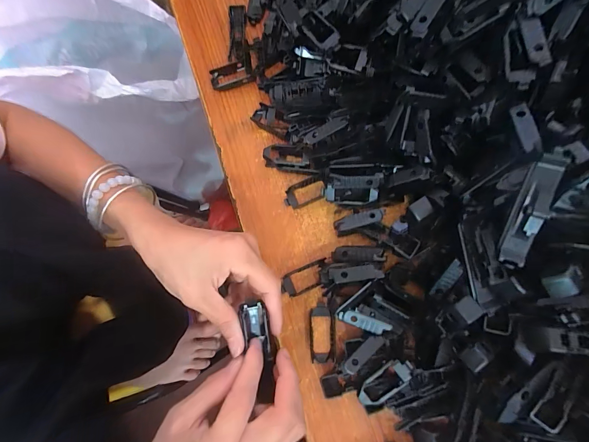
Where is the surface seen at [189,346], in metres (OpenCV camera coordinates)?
(-0.152, 0.182, 0.442)

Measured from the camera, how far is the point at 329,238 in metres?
0.296

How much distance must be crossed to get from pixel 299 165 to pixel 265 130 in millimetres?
57

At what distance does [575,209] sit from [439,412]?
0.607 feet

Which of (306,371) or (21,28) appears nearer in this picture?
(306,371)

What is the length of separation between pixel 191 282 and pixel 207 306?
2.1cm

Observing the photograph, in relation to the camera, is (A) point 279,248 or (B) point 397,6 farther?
(A) point 279,248

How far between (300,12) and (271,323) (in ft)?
0.894

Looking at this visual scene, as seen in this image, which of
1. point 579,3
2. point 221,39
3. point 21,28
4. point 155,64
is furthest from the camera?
point 155,64

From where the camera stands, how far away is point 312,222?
301 millimetres

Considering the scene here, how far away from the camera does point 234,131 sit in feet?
1.051

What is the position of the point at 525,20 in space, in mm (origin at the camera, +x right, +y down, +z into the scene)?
(166, -144, 219)

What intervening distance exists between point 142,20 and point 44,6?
121 millimetres

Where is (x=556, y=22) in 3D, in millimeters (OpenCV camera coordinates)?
(182, -137, 210)

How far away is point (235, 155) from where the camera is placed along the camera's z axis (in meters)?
0.316

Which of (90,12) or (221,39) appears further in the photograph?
(90,12)

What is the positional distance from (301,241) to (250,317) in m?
0.090

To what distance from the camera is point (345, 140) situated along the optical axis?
0.959 ft

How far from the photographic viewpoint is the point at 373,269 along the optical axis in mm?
275

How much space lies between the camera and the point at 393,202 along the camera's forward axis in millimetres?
291

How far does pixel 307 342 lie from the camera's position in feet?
0.909

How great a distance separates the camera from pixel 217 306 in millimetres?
220

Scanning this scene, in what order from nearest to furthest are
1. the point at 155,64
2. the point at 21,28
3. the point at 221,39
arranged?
the point at 221,39, the point at 21,28, the point at 155,64
